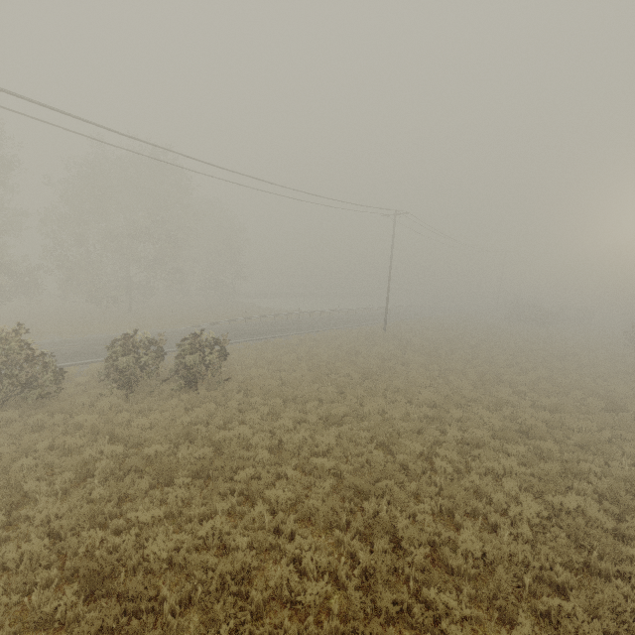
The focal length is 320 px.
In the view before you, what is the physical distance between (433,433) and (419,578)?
644 centimetres

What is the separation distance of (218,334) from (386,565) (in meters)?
22.9

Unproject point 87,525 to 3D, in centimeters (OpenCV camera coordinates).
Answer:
(-461, 417, 638)

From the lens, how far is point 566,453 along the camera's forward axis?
420 inches

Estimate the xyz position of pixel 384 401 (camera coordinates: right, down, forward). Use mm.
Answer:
(3072, 3845, 14562)

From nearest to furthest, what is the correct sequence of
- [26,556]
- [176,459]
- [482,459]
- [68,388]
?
[26,556]
[176,459]
[482,459]
[68,388]

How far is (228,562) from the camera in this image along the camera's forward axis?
6238 mm

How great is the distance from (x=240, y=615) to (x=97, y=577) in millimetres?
2632

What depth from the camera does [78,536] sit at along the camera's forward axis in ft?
22.6

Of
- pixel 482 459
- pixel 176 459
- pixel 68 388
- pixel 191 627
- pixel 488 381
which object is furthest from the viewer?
pixel 488 381

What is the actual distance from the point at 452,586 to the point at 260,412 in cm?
817

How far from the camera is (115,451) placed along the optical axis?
9.36m

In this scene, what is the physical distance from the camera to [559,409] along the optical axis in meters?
14.2

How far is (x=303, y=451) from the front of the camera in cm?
1001

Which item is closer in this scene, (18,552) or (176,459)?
(18,552)

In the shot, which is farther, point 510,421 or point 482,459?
point 510,421

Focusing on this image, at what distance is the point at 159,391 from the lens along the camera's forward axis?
1460 cm

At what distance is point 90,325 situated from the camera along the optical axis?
92.8ft

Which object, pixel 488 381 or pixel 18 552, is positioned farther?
pixel 488 381

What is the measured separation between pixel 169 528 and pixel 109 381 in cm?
1116

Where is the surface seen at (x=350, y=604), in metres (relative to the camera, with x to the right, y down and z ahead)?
(0.57, 4.97, 5.49)

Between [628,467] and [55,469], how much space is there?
16.9m
